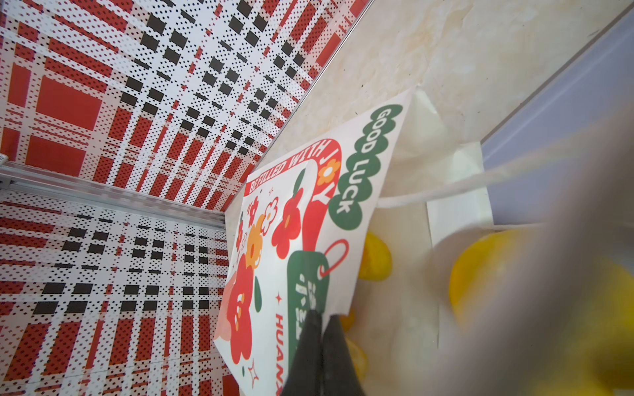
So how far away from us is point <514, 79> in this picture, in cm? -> 22 cm.
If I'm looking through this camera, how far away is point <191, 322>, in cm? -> 47 cm.
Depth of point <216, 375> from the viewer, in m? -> 0.44 m.
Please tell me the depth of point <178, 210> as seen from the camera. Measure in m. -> 0.60 m.
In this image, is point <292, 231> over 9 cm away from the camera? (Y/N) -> Y.
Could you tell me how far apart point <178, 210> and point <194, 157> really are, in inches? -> 6 in.
